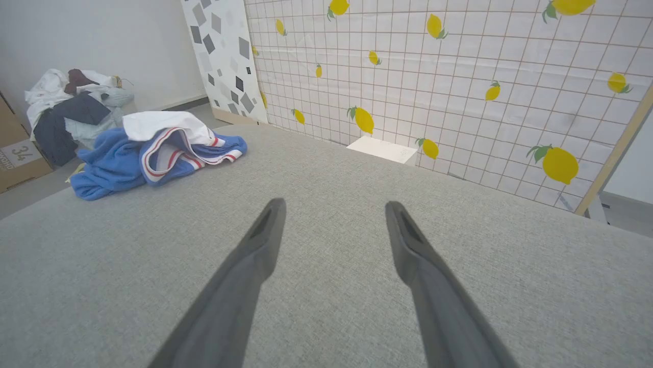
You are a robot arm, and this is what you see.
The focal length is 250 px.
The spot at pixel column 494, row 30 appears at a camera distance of 57.9cm.
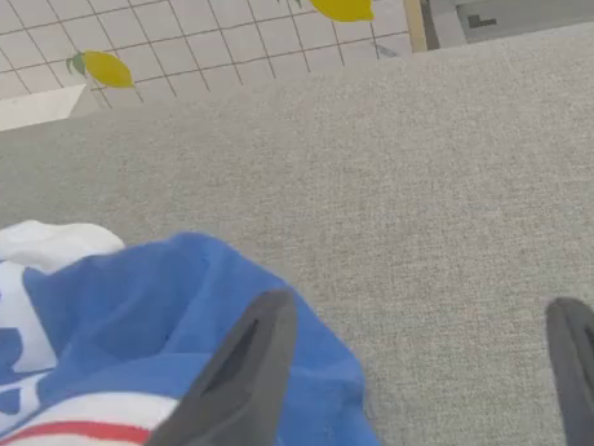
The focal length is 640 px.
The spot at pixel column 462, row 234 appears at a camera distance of 23.2cm.
